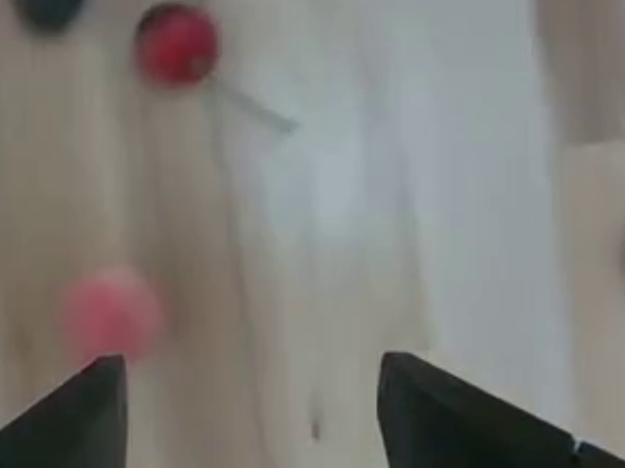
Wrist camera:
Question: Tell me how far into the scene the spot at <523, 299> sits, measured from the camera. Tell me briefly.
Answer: 233 millimeters.

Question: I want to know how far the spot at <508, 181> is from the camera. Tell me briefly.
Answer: About 231 millimeters.

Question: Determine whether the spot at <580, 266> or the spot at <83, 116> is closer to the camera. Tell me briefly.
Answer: Closer: the spot at <83, 116>

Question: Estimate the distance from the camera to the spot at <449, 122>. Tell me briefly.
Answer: The spot at <449, 122> sits about 227 millimeters away.

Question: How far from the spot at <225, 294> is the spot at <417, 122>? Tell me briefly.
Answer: Approximately 78 millimeters.

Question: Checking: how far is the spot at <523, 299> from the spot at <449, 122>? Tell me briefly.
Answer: The distance is about 60 millimeters.

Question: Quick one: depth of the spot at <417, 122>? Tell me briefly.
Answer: It's about 225 millimeters away.

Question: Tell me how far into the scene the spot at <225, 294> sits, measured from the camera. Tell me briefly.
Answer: Maybe 214 millimeters.

